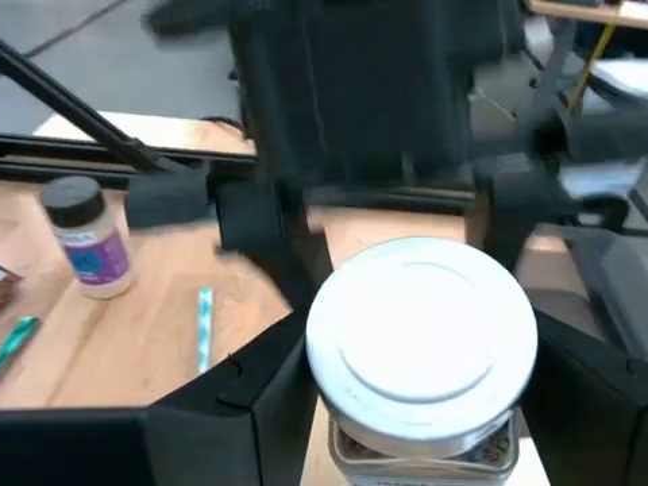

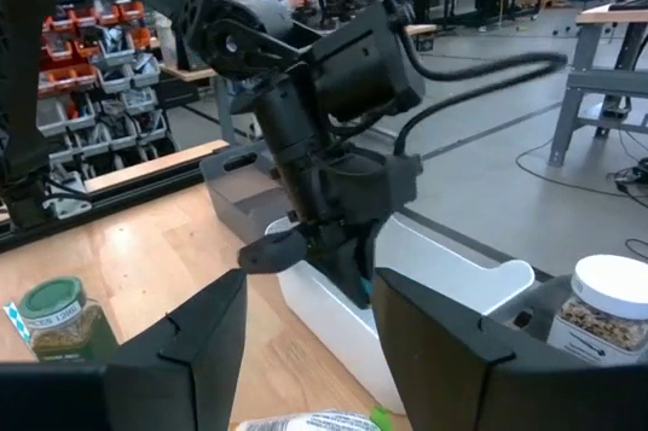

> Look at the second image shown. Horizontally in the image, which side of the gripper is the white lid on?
Right.
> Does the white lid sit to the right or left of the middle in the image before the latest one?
Right.
